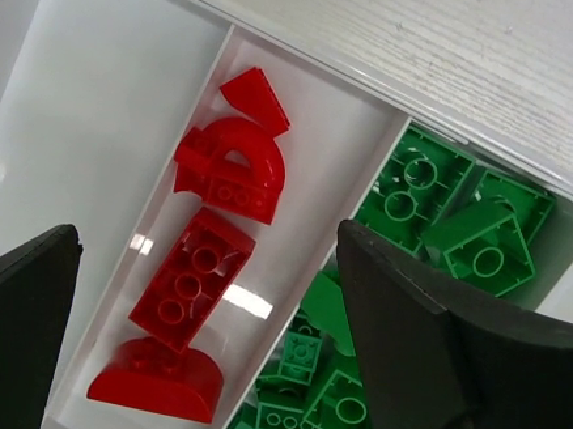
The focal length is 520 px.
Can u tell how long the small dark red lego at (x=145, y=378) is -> 57 millimeters
